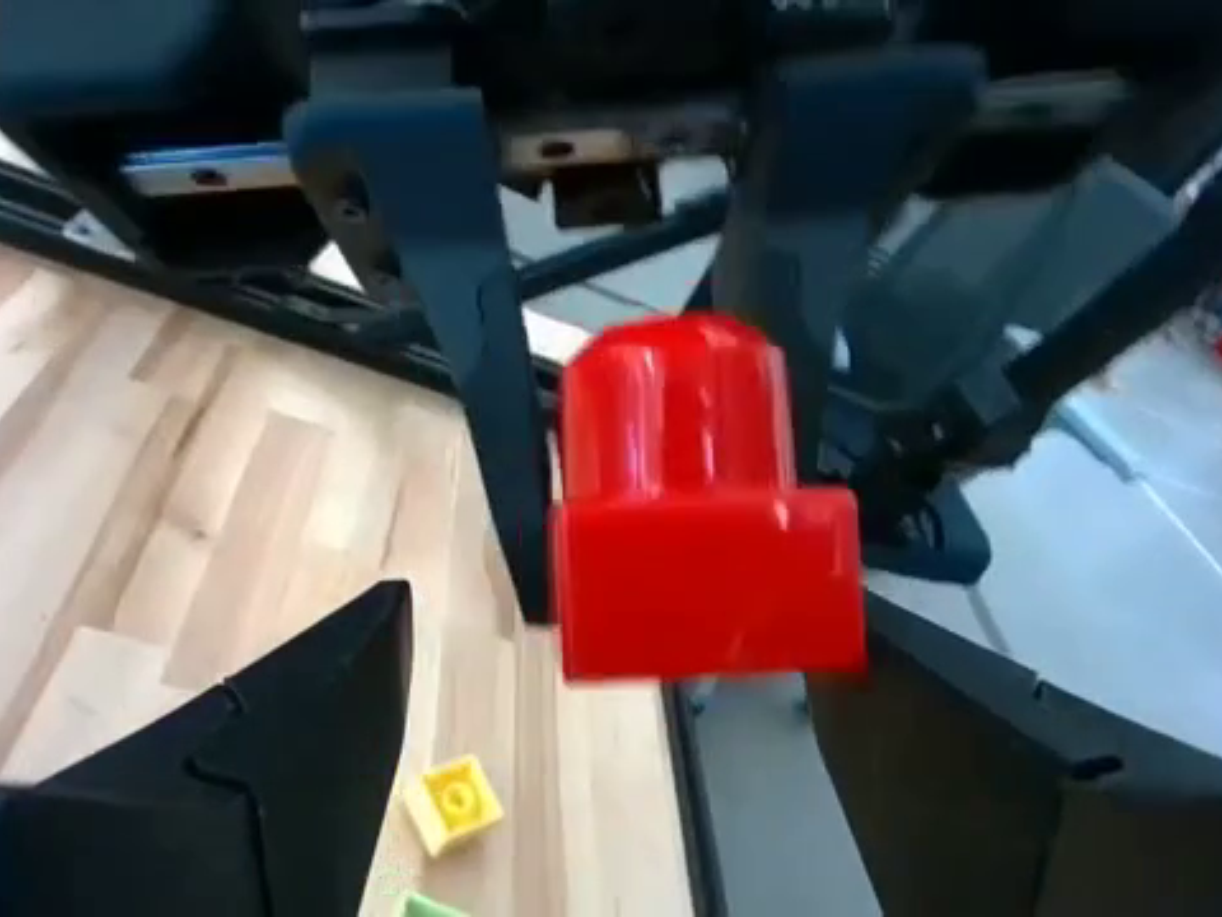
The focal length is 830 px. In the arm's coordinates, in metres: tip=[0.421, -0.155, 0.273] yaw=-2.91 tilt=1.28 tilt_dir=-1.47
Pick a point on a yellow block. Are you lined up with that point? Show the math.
Yellow block: at (451, 801)
Spot straight below the gripper: (605, 609)
Gap right in the image ≈ 0.066 m (measured parallel to the ground, though from here the point appears left of the landing spot)
Gap up in the image ≈ 0.126 m (measured parallel to the ground, though from here the point appears below the landing spot)
Image right, in the arm's axes = (cos(yaw), sin(yaw)) = (cos(-2.91), sin(-2.91)) = (-0.973, -0.230)
Image up, in the arm's axes = (-sin(yaw), cos(yaw)) = (0.230, -0.973)
Move = gap right × image right + gap up × image up = 0.066 × (-0.973, -0.230) + 0.126 × (0.230, -0.973) = (-0.035, -0.138) m
New position = tip + move = (0.421, -0.155) + (-0.035, -0.138) = (0.386, -0.293) m
Distance to move = √((-0.035)² + (-0.138)²) = 0.142 m
Lined up (within 0.02 m)? 0.142 ≥ 0.02, so no
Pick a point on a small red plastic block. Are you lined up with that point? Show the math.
Small red plastic block: at (706, 551)
Spot straight below the gripper: (605, 609)
Gap right in the image ≈ -0.003 m
Gap up in the image ≈ -0.015 m (measured parallel to the ground, though from here the point appears above the landing spot)
Image right, in the arm's axes = (cos(yaw), sin(yaw)) = (cos(-2.91), sin(-2.91)) = (-0.973, -0.230)
Image up, in the arm's axes = (-sin(yaw), cos(yaw)) = (0.230, -0.973)
Move = gap right × image right + gap up × image up = -0.003 × (-0.973, -0.230) + (-0.015) × (0.230, -0.973) = (-0.001, 0.015) m
New position = tip + move = (0.421, -0.155) + (-0.001, 0.015) = (0.420, -0.140) m
Distance to move = √((-0.001)² + 0.015²) = 0.015 m
Lined up (within 0.02 m)? 0.015 < 0.02, so yes
